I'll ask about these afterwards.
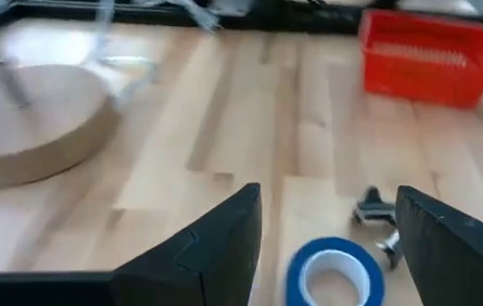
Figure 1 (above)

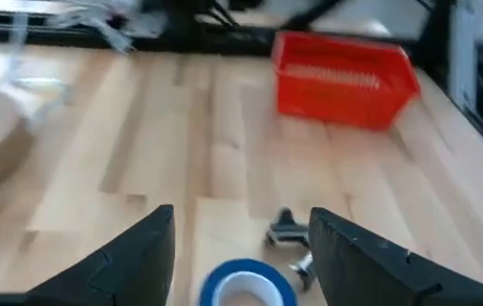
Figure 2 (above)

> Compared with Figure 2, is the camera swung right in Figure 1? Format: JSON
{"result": "no"}
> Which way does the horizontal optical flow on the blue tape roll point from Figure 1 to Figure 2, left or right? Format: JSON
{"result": "left"}
